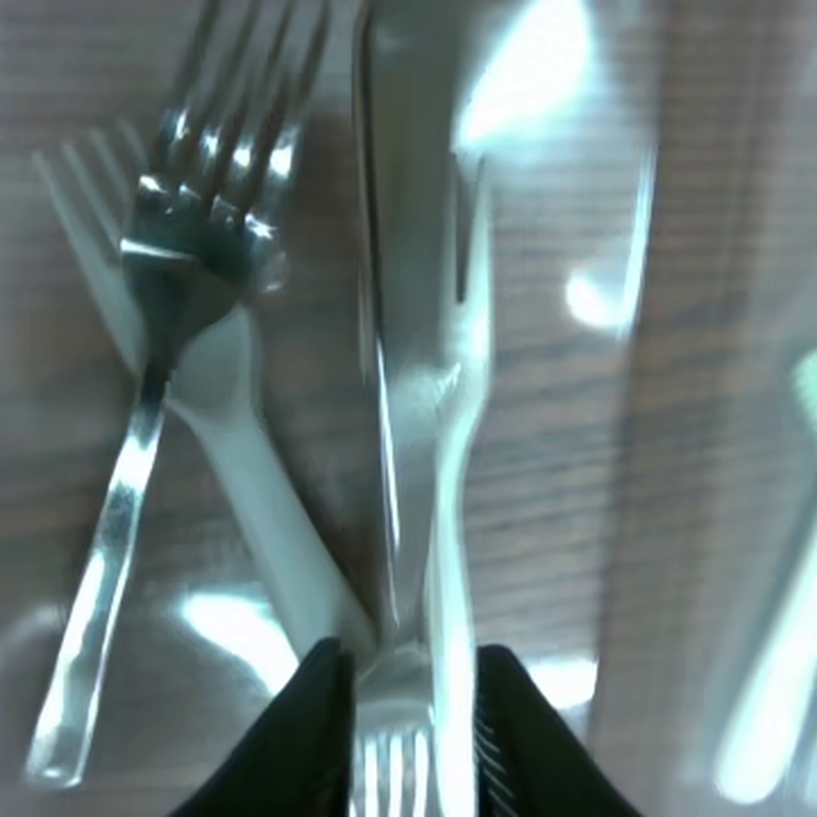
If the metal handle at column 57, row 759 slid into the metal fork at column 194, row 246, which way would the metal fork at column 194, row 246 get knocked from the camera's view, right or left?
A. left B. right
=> B. right
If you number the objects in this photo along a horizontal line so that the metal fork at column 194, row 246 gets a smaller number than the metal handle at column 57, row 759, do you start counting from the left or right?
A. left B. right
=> B. right
